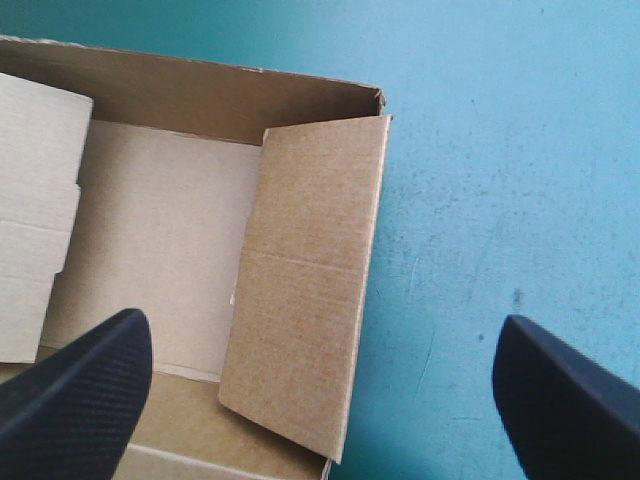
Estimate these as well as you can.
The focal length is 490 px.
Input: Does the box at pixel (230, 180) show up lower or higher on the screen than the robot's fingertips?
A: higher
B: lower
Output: A
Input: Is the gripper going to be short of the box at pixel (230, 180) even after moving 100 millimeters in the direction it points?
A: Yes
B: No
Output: A
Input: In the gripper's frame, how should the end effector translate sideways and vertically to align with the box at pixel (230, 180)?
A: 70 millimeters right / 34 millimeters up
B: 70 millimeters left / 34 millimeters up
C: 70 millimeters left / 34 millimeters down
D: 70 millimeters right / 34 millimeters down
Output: C
